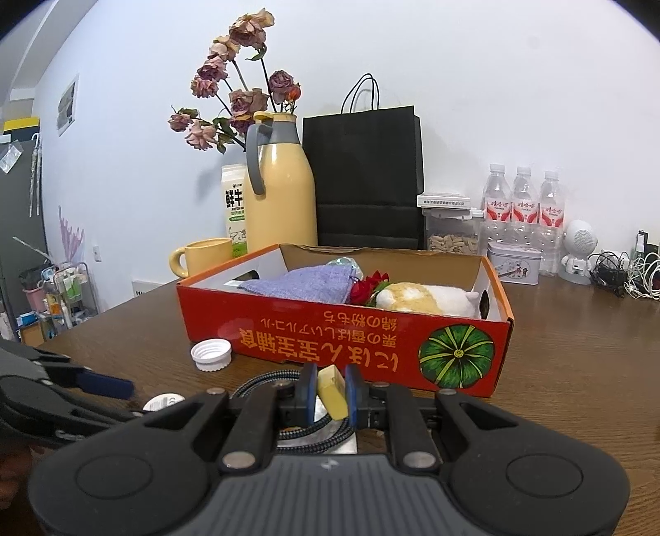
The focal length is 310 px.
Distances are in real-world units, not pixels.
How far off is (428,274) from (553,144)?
18.35 inches

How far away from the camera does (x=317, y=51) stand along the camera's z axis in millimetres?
599

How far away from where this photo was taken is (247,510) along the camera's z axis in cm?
4.0

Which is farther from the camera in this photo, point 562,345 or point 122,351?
point 122,351

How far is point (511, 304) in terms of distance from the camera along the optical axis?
0.410 m

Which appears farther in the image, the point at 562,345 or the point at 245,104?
the point at 245,104

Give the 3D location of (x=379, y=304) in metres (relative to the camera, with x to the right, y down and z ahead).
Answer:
(0.050, 0.007, 0.310)

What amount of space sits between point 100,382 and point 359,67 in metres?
0.781

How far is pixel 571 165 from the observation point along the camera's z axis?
0.474 metres

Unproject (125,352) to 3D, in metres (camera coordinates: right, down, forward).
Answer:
(-0.248, 0.067, 0.306)

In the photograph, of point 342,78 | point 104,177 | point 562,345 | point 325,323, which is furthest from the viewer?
point 104,177

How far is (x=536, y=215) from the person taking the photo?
20.15 inches

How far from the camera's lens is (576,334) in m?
0.302

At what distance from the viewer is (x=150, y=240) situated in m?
1.065

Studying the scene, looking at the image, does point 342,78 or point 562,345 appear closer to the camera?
point 562,345

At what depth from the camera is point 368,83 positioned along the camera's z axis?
593 mm

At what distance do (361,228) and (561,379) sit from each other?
18.59 inches

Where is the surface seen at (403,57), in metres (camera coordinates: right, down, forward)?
(0.169, -0.560, 0.537)

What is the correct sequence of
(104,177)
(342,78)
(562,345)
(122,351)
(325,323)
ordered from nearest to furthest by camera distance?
(325,323) → (562,345) → (122,351) → (342,78) → (104,177)

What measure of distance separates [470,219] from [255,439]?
544 millimetres

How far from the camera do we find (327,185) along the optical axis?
0.620 m

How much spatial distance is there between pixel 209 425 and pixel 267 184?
1.615 ft

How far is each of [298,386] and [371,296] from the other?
0.239m
